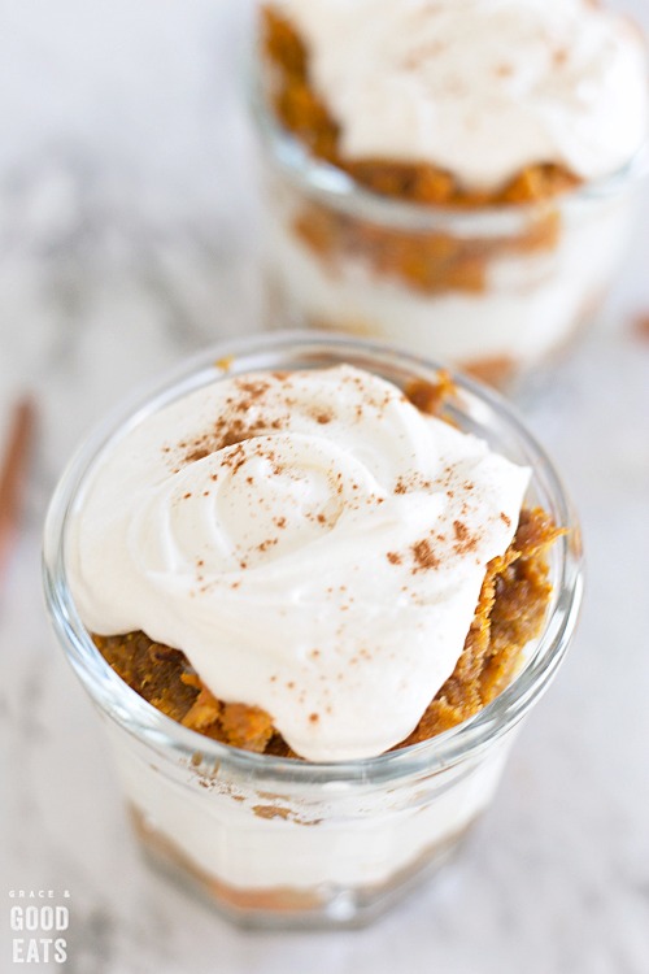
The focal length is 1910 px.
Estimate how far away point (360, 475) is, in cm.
30.7
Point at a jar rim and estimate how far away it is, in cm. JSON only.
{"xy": [300, 768], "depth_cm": 29.0}
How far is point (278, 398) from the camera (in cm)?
32.6
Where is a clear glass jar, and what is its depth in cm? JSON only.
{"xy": [283, 800], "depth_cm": 29.7}
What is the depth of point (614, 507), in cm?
42.4
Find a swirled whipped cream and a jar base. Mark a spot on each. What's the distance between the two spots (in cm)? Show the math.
Swirled whipped cream: at (297, 548), depth: about 29.8 cm
Jar base: at (290, 899), depth: about 34.1 cm
Gap in the image plane: about 6.4 cm
Depth gap = 34.1 - 29.8 = 4.3 cm
Total distance = sqrt(gap in the image plane^2 + depth gap^2) = sqrt(6.4^2 + 4.3^2) = 7.7 cm
